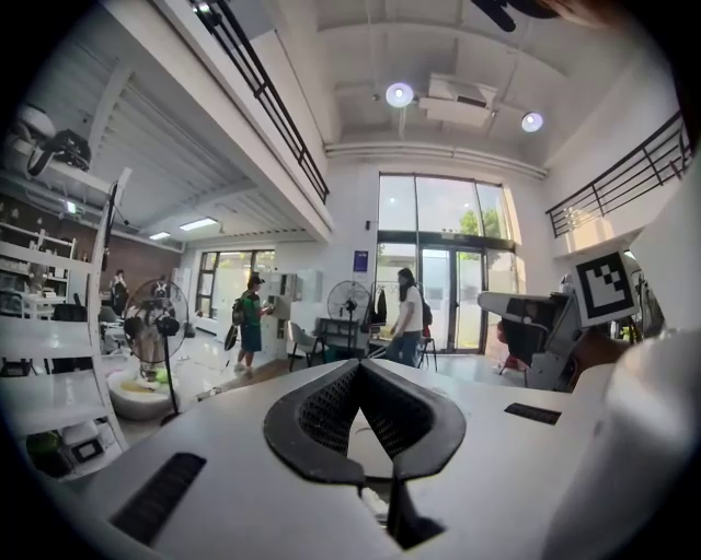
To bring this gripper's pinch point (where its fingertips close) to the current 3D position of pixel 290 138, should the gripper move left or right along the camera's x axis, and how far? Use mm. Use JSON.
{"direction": "left", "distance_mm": 1015}

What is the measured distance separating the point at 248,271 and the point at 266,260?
70.7 centimetres

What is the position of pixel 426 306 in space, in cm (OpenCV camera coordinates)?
(142.3, 52.9, 307.1)

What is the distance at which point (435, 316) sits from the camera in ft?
11.18

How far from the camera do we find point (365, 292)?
11.122 feet

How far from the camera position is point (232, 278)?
14.304 ft

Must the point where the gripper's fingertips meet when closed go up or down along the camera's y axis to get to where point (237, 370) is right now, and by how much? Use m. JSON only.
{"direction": "down", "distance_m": 1.489}

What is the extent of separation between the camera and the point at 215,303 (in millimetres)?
4369

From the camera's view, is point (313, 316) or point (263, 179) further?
point (313, 316)

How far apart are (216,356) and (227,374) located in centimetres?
97.2

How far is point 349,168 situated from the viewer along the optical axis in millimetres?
3911

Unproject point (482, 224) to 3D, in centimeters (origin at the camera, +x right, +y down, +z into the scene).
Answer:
(323.0, -138.9, 344.8)

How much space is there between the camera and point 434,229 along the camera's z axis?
3.62 metres

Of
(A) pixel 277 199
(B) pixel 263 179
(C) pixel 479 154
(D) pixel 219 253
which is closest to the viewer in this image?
(B) pixel 263 179

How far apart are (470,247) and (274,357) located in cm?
503.9

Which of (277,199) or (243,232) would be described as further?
(243,232)

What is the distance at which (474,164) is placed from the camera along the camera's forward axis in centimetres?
330.3

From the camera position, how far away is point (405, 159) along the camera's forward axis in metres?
3.71

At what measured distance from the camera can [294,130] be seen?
2076 millimetres

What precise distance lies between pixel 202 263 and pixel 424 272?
7077 millimetres

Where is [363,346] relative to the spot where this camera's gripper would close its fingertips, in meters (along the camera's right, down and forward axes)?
(0.182, 1.307, 3.139)

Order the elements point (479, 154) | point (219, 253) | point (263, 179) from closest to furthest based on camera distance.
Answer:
point (263, 179) < point (479, 154) < point (219, 253)

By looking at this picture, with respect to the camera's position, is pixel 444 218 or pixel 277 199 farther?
pixel 444 218

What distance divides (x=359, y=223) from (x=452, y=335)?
329.4 centimetres

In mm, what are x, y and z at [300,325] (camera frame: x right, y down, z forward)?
(-1042, 898, 3113)

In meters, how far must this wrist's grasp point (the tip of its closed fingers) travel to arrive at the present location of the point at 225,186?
3.08

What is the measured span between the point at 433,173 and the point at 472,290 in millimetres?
3200
